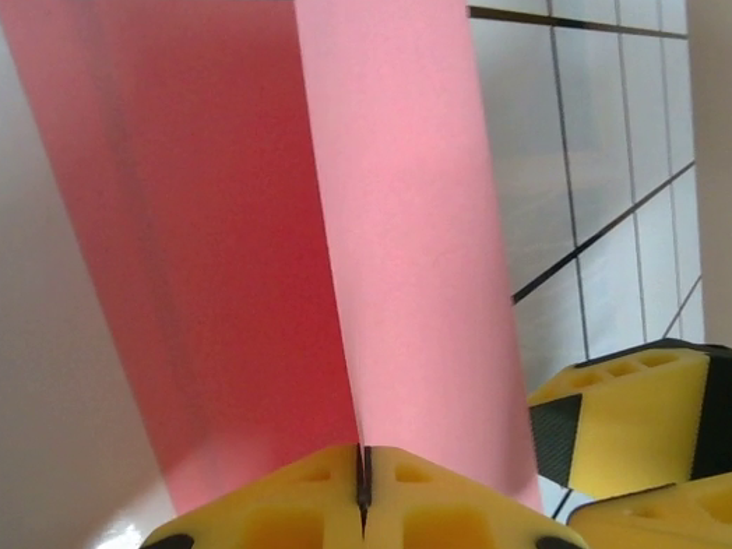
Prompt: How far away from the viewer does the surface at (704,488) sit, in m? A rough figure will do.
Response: It's about 0.11 m away.

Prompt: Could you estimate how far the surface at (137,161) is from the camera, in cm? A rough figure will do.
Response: 9 cm.

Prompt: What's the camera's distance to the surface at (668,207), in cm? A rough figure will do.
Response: Its depth is about 39 cm.

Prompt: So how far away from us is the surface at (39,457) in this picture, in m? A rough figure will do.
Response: I'd estimate 0.08 m.

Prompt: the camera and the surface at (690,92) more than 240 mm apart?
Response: yes

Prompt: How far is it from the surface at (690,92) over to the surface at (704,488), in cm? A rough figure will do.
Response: I'd say 47 cm.

